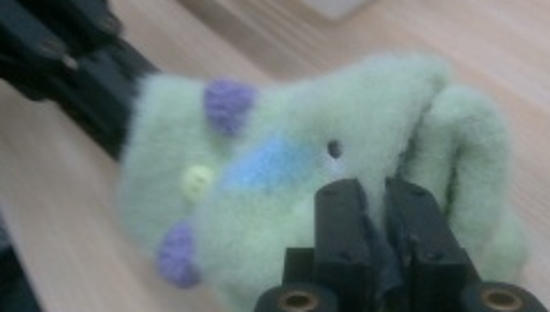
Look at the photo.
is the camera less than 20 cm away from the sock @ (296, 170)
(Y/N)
Y
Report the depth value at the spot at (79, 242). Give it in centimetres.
The spot at (79, 242) sits about 20.5 cm away.
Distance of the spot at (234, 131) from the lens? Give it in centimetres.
Depth: 12.5 cm.
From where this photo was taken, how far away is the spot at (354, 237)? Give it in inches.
Maybe 3.0 in.
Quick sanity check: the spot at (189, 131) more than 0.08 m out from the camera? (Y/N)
Y
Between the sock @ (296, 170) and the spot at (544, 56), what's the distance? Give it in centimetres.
I get 15.3 cm.
